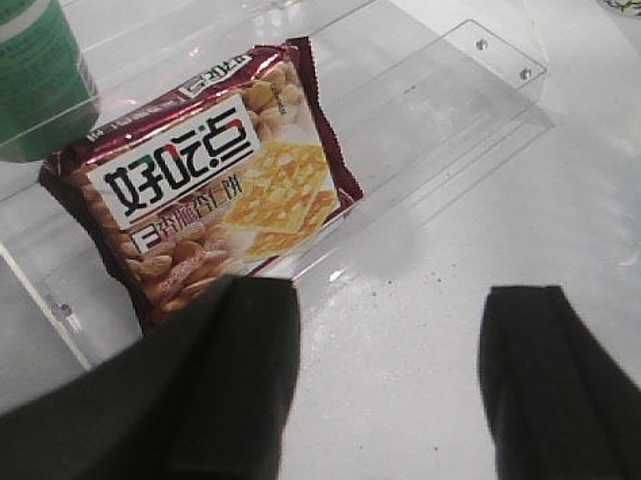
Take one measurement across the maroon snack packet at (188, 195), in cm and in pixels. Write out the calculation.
Physical span ~ 13.4 cm
Endpoints: (96, 244), (326, 122)
Span in pixels = sqrt((326 - 96)**2 + (244 - 122)**2) = 260 px
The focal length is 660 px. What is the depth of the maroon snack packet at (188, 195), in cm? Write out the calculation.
Distance = focal length * physical span / span in pixels = 660 * 13.4 / 260 = 34.0 cm
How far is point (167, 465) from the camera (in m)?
0.074
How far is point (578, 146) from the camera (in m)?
0.473
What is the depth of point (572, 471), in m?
0.072
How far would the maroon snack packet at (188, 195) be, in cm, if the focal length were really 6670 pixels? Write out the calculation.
Distance = focal length * physical span / span in pixels = 6670 * 13.4 / 260 = 343.8 cm
